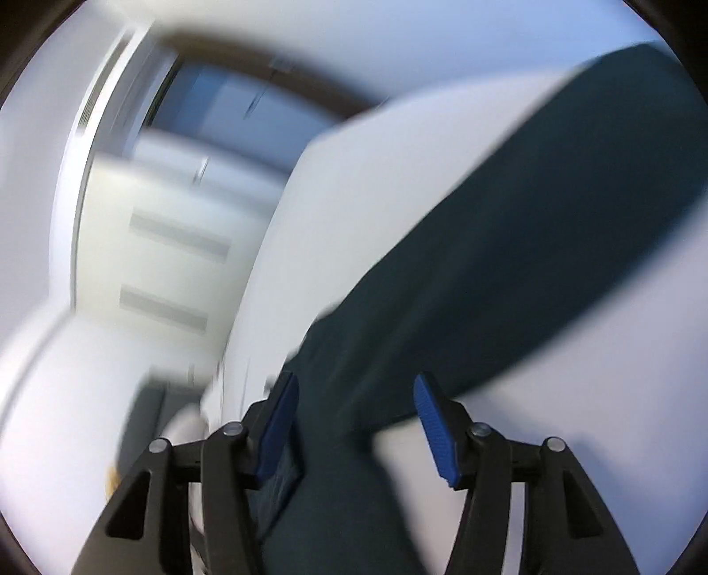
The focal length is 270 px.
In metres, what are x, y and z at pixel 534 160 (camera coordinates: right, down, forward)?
(0.104, -0.084, 0.118)

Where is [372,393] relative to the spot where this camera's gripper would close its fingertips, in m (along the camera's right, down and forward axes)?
(0.010, 0.028, 0.061)

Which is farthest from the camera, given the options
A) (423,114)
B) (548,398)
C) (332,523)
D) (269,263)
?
(269,263)

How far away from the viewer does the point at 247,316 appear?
106.4 centimetres

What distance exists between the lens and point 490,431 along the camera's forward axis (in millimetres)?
70

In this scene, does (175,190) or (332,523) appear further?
(175,190)

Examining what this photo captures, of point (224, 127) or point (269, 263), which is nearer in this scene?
point (269, 263)

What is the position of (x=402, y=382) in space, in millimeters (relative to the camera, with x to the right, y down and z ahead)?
(30, 52, 172)

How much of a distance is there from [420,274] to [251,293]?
111.6cm

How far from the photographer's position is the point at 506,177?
136mm

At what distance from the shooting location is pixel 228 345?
5.251 ft

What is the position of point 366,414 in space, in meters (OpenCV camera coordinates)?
(0.007, 0.082, 0.192)

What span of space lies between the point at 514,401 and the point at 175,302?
2666 mm

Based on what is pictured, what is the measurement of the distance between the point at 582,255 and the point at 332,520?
0.251 metres

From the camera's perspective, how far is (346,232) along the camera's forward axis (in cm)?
35.3

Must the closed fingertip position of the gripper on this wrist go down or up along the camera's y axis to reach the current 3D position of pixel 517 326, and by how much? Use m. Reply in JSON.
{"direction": "up", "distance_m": 0.026}

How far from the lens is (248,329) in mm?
930

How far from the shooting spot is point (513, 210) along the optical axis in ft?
0.413

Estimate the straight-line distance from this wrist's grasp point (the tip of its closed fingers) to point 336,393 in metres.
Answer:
0.115

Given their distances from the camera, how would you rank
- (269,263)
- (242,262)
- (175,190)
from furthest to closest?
1. (242,262)
2. (175,190)
3. (269,263)

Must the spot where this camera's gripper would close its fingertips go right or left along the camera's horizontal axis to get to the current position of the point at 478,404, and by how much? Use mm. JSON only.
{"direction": "right", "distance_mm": 61}

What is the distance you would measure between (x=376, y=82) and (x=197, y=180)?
1.646 m

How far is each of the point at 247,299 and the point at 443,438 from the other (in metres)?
1.278

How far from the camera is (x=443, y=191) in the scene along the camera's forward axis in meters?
0.191

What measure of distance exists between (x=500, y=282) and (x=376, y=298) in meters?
0.114

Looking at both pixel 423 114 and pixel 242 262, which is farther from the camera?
pixel 242 262

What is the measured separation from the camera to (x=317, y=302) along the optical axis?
377 millimetres
